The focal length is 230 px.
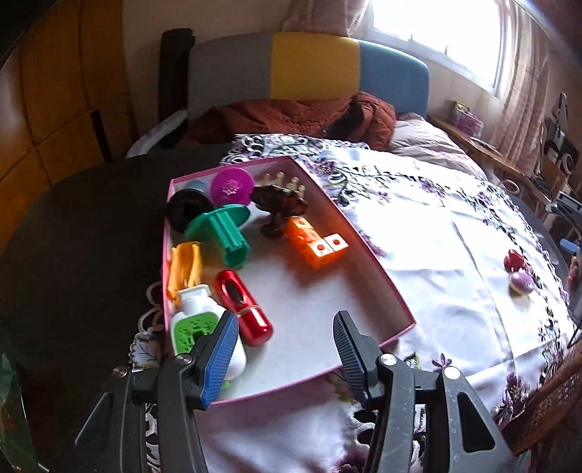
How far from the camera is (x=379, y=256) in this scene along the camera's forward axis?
24.5cm

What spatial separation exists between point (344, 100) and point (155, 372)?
0.902 meters

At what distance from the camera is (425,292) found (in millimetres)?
214

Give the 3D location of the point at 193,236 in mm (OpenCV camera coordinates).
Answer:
(-104, -1, 228)

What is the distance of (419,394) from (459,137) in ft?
4.111

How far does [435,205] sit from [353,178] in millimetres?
160

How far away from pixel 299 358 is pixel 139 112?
1.565m

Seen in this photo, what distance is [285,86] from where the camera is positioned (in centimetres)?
80.6

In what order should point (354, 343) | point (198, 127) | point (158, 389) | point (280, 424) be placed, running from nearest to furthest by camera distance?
point (158, 389)
point (354, 343)
point (280, 424)
point (198, 127)

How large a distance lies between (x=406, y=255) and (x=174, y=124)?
93.3 cm

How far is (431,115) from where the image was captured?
108.0 centimetres

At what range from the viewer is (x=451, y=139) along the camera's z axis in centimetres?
89.6

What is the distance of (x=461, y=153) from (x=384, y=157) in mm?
431

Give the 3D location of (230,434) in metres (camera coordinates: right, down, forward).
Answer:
(-0.044, 0.144, 0.114)

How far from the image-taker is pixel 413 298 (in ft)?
0.680

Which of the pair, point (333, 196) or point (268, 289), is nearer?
point (268, 289)

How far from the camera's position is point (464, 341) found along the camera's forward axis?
0.169 m

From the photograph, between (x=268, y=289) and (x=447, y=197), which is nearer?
(x=268, y=289)

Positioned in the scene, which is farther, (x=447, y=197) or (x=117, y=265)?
(x=447, y=197)

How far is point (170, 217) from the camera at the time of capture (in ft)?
0.772

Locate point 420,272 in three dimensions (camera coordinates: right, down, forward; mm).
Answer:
(153, 40, 233)

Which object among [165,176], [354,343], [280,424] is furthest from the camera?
[165,176]

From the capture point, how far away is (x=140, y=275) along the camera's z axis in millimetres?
214
